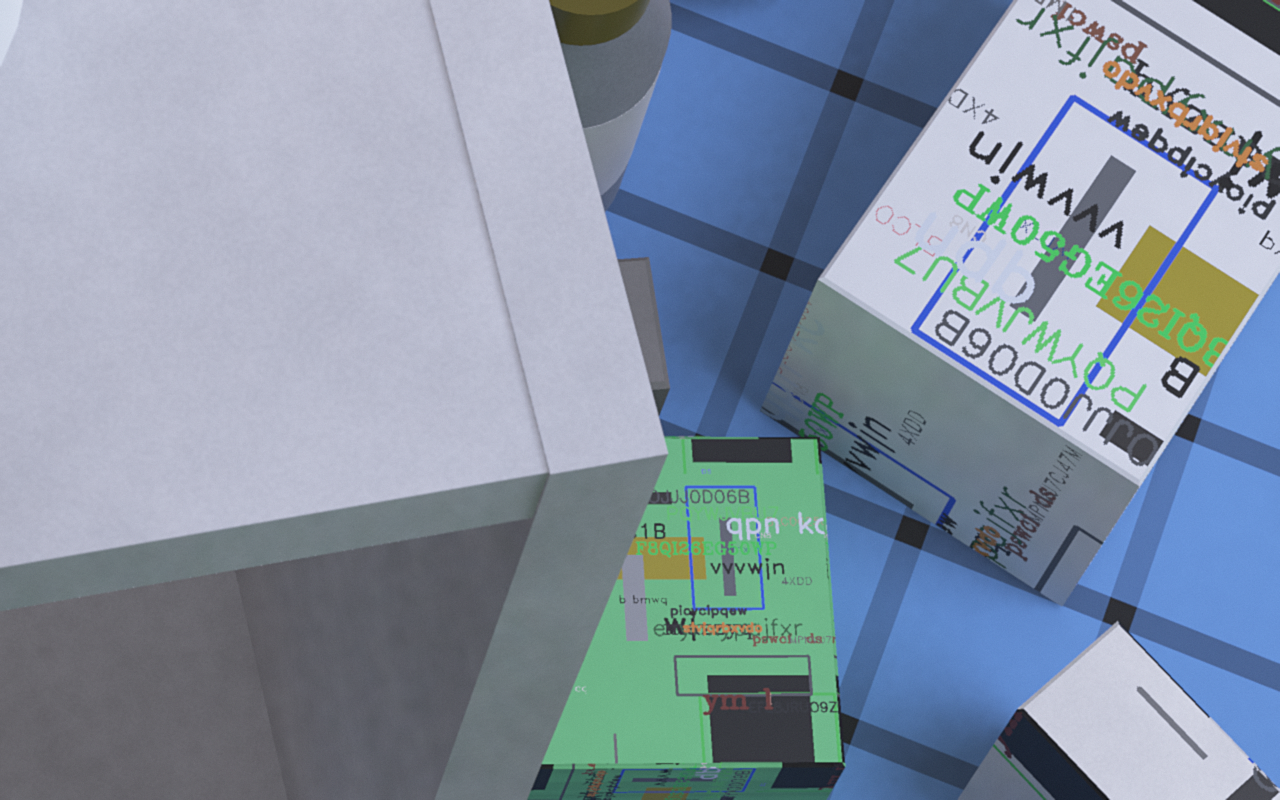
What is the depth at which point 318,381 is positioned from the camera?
2.238 ft

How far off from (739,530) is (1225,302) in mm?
105

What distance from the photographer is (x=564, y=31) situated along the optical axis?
96.2cm

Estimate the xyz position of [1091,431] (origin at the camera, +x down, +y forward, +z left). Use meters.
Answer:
(0.006, 0.964, -0.087)

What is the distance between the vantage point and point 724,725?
38.19 inches

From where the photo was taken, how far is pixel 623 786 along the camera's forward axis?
0.974 metres

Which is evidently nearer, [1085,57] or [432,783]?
[432,783]

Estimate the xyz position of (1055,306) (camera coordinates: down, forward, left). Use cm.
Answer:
(-1.8, 97.3, -8.1)

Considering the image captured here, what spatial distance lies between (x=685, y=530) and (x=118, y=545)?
32.6 centimetres

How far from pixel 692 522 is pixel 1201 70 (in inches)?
5.38

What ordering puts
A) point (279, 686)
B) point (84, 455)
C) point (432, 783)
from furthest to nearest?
1. point (279, 686)
2. point (432, 783)
3. point (84, 455)

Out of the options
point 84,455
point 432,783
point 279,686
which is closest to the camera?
point 84,455

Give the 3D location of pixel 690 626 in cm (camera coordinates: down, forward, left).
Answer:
(4.4, 97.7, -1.0)

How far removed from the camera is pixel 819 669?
38.49 inches

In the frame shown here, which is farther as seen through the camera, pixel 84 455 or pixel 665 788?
pixel 665 788

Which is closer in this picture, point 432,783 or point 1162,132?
point 432,783

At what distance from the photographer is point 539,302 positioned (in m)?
0.691

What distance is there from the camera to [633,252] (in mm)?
1039

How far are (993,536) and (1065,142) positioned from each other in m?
0.084

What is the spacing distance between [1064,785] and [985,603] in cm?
8.0

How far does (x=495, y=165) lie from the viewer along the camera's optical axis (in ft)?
2.292

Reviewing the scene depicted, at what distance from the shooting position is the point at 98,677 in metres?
0.967

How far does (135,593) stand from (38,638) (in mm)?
21
